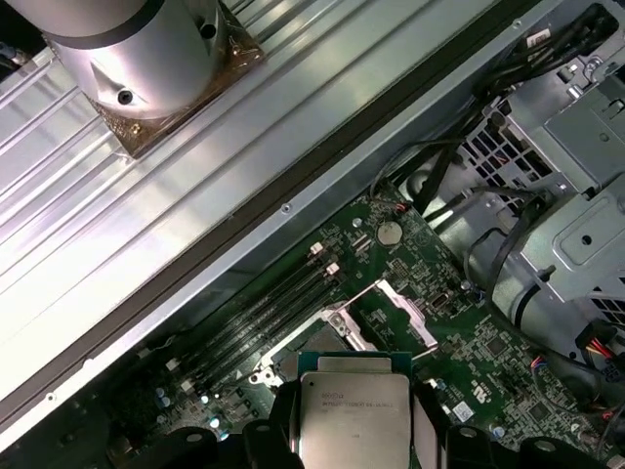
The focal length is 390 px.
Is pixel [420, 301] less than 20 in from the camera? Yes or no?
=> Yes
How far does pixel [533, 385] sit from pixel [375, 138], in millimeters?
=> That's roughly 249 mm.
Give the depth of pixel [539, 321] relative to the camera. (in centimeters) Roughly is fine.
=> 32 cm.
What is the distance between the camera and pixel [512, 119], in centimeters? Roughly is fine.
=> 24 cm.
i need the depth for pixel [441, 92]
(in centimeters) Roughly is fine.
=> Its depth is about 18 cm.
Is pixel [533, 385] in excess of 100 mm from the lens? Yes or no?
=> Yes
